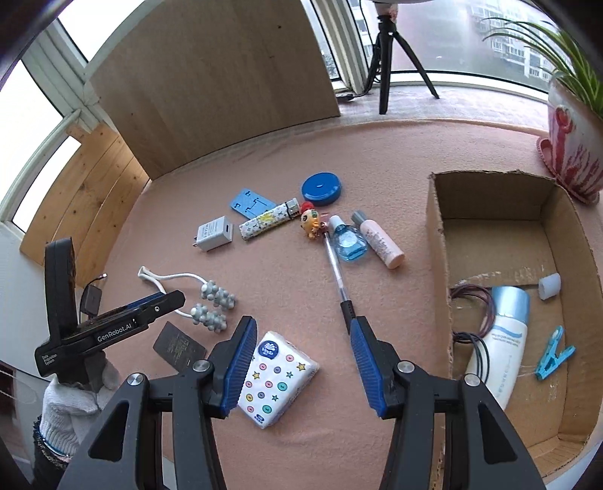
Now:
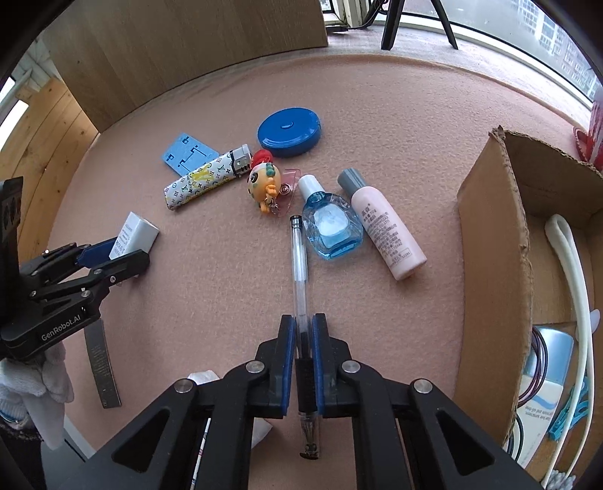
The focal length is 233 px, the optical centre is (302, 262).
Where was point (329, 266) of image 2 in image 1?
[351, 265]
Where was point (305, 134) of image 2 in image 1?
[331, 191]
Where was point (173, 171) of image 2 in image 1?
[241, 215]
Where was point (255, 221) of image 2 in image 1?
[305, 244]
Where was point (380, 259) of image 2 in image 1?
[379, 258]
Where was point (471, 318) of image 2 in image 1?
[436, 283]
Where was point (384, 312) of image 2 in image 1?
[384, 287]
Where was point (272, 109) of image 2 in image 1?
[307, 173]
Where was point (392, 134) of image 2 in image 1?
[386, 185]
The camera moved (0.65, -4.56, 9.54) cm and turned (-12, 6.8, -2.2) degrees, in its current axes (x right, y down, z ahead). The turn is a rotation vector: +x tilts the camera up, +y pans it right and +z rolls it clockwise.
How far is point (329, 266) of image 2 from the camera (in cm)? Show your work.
Match in image 1: (351, 265)
Lens distortion: small
Corrected for the turn = (351, 265) rotated by (12, -6.8, 2.2) degrees = (324, 217)
Parallax in y = 217 - 266 = -49 px
Pixels from centre = 217 - 262 = -45 px
Depth = (focal length · move down - pixels from centre · move ahead) / parallax = (233 · (-4.56) - (-45) · 9.54) / (-49) = (-1062.48 - (-429.3)) / (-49) = -633.18 / (-49) = 12.9 cm
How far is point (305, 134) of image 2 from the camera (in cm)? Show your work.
Match in image 1: (331, 191)
Lens distortion: too large to triangulate
Depth by eye ≈ 15.0 cm
